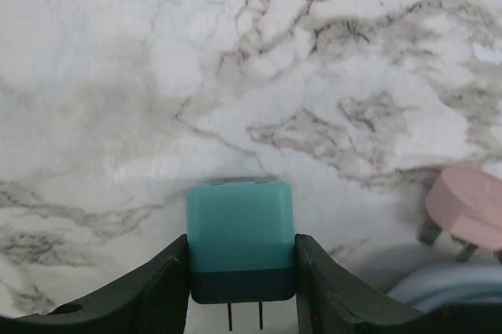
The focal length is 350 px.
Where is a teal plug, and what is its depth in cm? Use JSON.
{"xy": [240, 214], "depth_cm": 12.9}
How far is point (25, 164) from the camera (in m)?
0.152
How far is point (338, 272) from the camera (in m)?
0.100
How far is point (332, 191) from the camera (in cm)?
16.0
